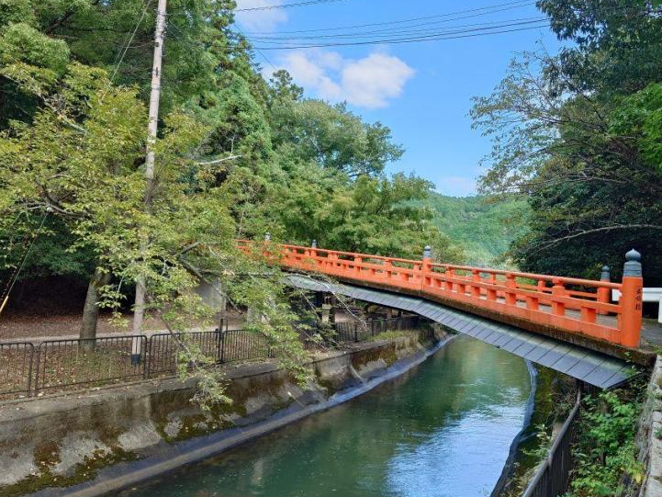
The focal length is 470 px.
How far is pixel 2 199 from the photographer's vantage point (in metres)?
8.53

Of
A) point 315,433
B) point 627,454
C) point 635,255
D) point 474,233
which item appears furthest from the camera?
point 474,233

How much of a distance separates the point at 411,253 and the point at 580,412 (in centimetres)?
1646

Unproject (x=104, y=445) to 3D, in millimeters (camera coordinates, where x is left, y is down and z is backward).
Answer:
(4551, 3951, -9593)

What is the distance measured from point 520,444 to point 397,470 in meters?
3.19

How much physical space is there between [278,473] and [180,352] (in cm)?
381

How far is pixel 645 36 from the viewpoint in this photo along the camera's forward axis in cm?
1262

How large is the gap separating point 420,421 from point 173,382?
797 centimetres

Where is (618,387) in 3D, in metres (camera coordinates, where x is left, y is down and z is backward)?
(-4.20, 2.02, -6.73)

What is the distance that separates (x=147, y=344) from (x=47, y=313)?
921 cm

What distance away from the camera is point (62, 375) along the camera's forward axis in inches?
418

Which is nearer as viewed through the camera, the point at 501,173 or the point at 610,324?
the point at 610,324

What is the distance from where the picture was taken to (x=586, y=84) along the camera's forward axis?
48.4ft

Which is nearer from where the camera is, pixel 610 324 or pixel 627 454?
pixel 627 454

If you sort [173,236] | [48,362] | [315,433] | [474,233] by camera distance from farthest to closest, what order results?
[474,233] → [315,433] → [48,362] → [173,236]

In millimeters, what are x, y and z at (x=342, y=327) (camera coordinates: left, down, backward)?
(-527, 3715, -22146)

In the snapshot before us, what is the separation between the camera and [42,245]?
16259 millimetres

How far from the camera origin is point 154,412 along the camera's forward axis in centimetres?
1084

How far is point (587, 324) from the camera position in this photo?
305 inches

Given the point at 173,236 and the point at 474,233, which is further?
the point at 474,233

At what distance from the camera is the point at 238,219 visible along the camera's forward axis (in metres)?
14.6

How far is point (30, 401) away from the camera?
9186 mm

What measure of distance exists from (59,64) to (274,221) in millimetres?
6544
